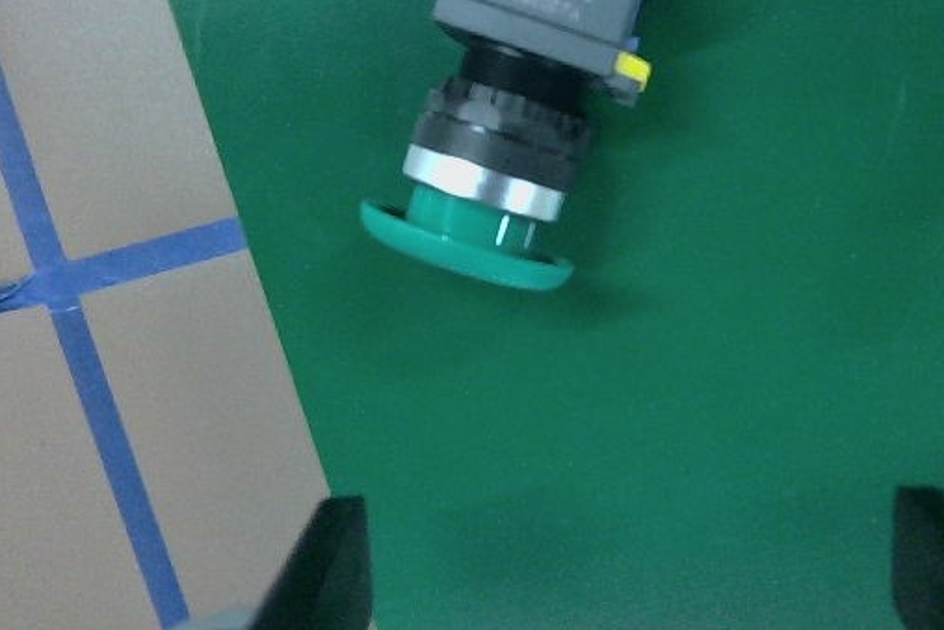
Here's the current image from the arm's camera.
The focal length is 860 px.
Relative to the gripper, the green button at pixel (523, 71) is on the left.
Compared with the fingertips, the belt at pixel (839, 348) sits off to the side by 1.7 inches to the right.
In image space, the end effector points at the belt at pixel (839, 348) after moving up.
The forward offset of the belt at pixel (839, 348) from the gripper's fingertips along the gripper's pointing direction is 0.5 inches.
